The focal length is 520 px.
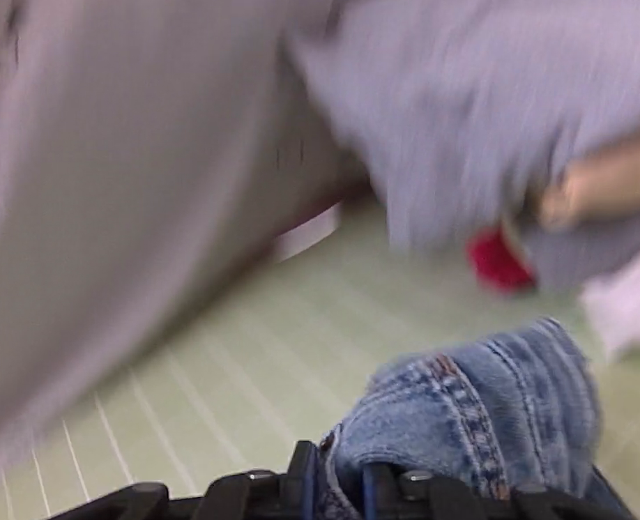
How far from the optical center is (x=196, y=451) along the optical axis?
1.129 ft

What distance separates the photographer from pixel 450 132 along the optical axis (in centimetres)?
28.1

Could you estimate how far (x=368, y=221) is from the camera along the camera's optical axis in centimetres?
51.8

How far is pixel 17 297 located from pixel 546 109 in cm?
37.7

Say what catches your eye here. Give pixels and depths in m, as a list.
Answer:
- light curtain-like sheet [53,83]: 0.296 m

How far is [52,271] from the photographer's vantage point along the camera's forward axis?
355 mm

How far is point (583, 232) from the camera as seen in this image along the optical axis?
29.5cm

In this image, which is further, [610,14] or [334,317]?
[334,317]

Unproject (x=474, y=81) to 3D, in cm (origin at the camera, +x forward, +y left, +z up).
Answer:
(27.6, -8.7, 10.4)

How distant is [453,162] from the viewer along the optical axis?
28.1 cm

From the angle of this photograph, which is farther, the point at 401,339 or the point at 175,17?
the point at 401,339

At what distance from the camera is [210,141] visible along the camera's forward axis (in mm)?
397

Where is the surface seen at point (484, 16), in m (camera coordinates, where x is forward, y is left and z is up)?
(0.302, -0.105, 0.163)

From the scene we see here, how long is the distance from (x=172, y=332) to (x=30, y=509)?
205 mm

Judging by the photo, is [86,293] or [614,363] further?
[86,293]

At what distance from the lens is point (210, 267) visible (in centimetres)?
45.5

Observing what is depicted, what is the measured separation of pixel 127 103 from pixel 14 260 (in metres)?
0.138

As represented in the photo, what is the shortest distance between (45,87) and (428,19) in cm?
25.4
